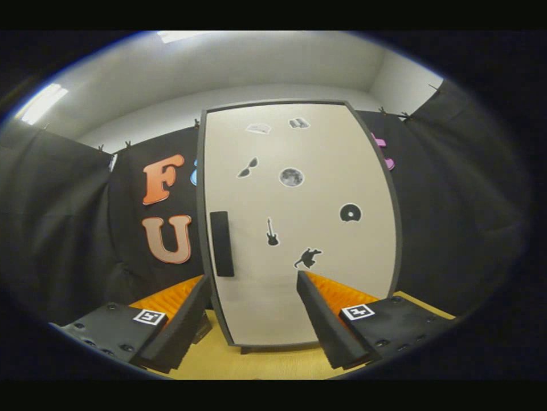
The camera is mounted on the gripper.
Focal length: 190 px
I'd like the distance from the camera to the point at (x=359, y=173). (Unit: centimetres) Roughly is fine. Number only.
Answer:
36
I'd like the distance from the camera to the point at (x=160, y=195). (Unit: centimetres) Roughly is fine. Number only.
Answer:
81
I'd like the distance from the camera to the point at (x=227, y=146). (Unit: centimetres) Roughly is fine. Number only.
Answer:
38
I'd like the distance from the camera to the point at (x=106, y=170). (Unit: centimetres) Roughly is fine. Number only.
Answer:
82
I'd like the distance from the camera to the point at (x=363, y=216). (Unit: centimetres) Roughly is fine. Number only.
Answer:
34
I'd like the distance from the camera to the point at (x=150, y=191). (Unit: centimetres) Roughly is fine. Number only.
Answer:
82
